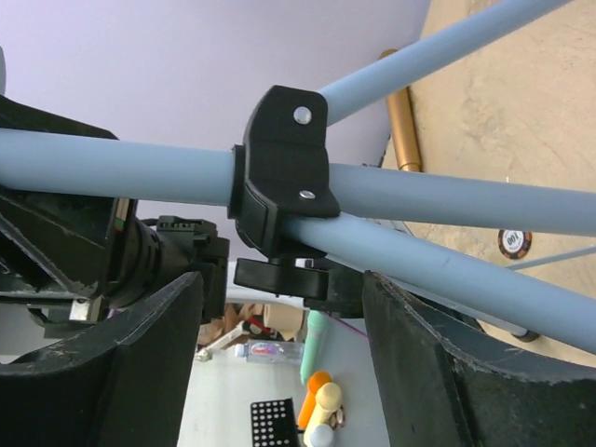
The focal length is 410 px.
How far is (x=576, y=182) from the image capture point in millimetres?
332

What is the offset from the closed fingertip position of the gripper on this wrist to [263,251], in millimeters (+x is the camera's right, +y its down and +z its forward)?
(-4, -19, -21)

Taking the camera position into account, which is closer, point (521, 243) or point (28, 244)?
point (28, 244)

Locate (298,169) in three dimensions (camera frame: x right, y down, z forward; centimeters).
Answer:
(0.0, -1.7, 12.9)

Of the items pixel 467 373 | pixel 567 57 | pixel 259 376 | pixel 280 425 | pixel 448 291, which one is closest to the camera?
pixel 467 373

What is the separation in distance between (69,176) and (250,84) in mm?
573

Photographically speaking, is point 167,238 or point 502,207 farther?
point 167,238

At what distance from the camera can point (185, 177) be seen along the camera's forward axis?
0.131m

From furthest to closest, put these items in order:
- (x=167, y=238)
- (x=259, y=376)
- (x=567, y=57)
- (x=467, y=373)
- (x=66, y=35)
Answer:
(x=259, y=376)
(x=66, y=35)
(x=567, y=57)
(x=167, y=238)
(x=467, y=373)

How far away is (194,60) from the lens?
62.6 cm

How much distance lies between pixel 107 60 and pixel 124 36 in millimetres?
46

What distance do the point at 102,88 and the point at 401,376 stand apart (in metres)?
0.669

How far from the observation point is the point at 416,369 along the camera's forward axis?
0.291 ft

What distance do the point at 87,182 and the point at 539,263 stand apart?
14.36 inches

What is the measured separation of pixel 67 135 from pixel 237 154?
0.182 feet

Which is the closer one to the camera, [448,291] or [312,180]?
[448,291]

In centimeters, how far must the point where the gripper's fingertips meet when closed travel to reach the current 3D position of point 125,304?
11.9

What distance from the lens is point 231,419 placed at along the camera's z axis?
8.323ft

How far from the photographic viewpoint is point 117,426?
75mm

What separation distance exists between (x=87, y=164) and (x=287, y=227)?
67 millimetres

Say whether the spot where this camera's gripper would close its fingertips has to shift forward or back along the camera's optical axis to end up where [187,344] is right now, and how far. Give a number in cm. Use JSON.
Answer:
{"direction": "back", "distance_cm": 2.2}

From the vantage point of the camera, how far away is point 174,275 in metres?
0.257

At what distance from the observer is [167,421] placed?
0.352 feet

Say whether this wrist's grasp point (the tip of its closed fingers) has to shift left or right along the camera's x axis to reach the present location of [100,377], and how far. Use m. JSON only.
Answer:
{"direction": "left", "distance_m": 0.027}

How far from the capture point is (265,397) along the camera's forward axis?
272.9 cm

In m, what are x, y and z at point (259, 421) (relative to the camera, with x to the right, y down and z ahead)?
(-0.235, 1.192, 2.404)

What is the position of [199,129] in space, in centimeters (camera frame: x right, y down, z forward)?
(-16.7, -15.8, 68.1)
